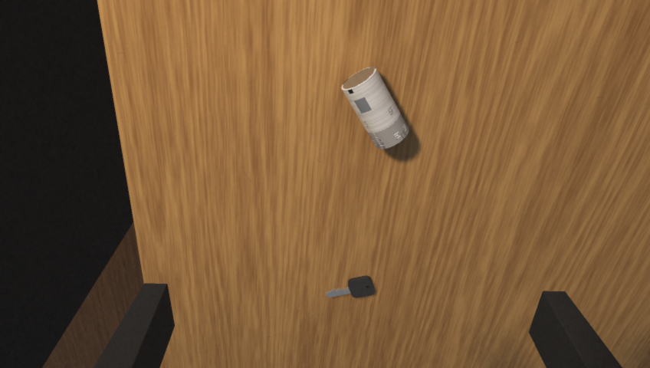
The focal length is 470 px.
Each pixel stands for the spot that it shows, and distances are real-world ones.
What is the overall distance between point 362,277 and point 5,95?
0.622 m

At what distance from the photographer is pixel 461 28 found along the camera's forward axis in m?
0.305

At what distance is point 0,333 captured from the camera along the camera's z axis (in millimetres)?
744

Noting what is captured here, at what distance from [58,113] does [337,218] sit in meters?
0.691

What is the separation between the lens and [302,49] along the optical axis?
0.315 metres

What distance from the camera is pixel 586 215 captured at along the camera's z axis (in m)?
0.378

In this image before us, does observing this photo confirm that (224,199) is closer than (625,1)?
No

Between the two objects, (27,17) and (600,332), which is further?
(27,17)

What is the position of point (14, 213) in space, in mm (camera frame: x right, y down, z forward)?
(-492, 47, 751)

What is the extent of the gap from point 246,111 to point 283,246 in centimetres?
12.6

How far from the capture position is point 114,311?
1.660 meters

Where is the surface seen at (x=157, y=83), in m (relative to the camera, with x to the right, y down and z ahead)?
(-0.117, -0.070, 0.331)

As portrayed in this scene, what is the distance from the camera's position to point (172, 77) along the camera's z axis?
0.329m

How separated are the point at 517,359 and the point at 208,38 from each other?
0.414m

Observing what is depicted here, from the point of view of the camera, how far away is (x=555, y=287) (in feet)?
1.381

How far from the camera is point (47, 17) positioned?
0.794 m

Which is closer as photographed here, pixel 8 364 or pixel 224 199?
pixel 224 199
